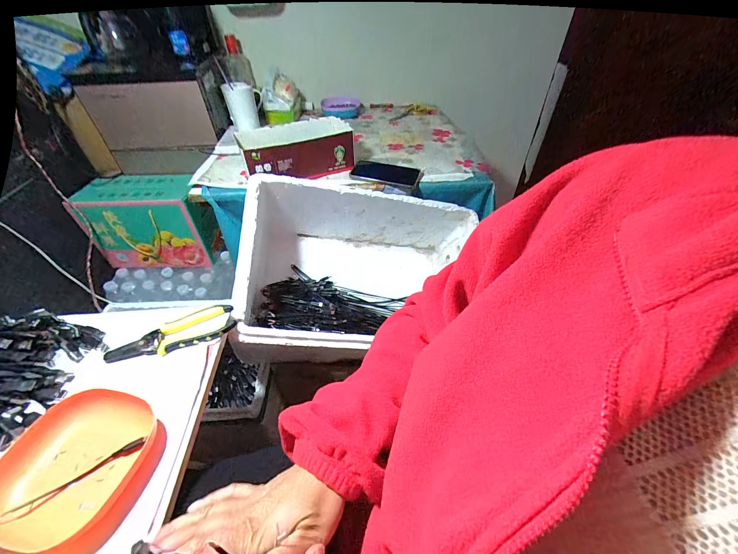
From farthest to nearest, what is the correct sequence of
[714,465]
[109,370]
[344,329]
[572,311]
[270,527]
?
[344,329] → [109,370] → [270,527] → [572,311] → [714,465]

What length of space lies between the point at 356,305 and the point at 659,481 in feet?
1.906

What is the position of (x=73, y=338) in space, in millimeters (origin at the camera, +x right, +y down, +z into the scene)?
(-411, 85, 437)

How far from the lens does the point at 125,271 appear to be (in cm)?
98.4

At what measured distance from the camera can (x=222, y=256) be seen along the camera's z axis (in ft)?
3.293

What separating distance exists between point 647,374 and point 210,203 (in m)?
0.798

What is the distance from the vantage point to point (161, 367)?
1.400ft

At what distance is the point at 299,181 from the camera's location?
64.1 cm

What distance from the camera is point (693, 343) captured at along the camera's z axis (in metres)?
0.128

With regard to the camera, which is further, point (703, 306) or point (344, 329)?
point (344, 329)

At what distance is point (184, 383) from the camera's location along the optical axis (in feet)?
1.360

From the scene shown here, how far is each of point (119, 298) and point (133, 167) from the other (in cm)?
38.5

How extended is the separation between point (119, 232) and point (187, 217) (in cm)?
21.4

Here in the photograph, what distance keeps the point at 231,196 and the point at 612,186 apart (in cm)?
70.9

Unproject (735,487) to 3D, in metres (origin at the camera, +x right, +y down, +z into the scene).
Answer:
(0.145, 0.084, 0.125)

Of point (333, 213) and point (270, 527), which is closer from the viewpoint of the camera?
point (270, 527)

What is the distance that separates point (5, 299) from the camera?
711 mm

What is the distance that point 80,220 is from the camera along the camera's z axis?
0.861m

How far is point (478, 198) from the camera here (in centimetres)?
76.4

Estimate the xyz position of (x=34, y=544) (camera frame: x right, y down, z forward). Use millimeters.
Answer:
(-300, 240, 282)

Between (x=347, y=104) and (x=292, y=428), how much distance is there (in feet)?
3.337

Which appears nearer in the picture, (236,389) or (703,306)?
(703,306)

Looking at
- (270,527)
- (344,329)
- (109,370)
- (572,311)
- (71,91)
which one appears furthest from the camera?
(71,91)
